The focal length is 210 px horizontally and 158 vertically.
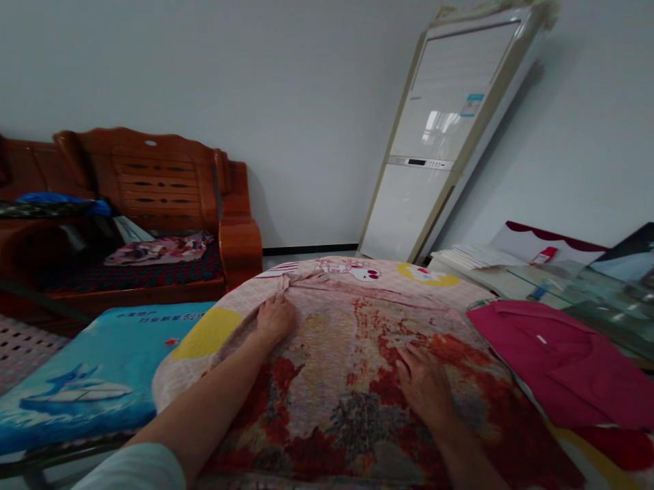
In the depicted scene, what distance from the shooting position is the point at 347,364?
38.6cm

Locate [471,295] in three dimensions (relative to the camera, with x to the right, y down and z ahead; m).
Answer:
(0.464, 0.214, 0.653)

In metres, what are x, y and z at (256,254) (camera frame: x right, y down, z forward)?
(-0.281, 0.053, 0.872)

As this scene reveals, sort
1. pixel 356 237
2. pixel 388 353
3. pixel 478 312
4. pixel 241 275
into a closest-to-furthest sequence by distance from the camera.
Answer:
pixel 388 353 < pixel 478 312 < pixel 241 275 < pixel 356 237

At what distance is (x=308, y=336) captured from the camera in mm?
443

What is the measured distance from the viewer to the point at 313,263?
0.763m

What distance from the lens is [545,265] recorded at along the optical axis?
1028 millimetres

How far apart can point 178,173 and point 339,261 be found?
1.021m

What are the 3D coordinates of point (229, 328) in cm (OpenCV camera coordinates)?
(-20.0, 22.9, 44.2)

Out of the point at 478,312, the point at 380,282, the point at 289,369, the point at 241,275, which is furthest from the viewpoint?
the point at 241,275

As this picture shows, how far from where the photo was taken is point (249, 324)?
18.20 inches

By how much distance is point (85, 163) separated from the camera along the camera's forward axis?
101.4 centimetres

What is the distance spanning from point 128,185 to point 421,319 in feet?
4.740

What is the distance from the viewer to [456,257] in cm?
108.5

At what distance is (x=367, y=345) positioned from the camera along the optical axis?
1.401ft

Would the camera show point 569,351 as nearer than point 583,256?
Yes

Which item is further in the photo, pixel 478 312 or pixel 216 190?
pixel 216 190

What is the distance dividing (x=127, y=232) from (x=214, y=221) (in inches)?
14.61

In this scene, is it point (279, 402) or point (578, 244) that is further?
point (578, 244)

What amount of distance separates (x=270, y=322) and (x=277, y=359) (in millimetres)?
85

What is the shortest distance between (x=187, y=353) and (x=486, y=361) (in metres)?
0.581

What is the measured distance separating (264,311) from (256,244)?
468 mm

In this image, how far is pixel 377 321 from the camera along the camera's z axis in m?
0.502
